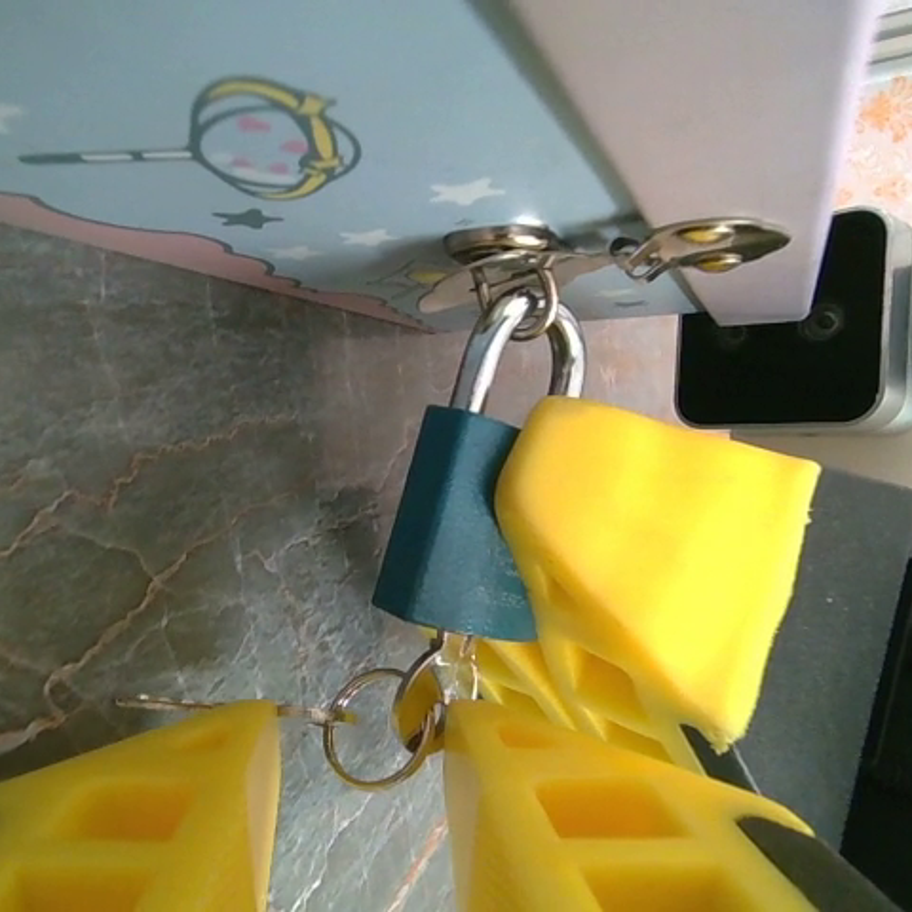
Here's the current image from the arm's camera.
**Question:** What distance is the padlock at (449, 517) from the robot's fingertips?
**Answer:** 3.2 cm

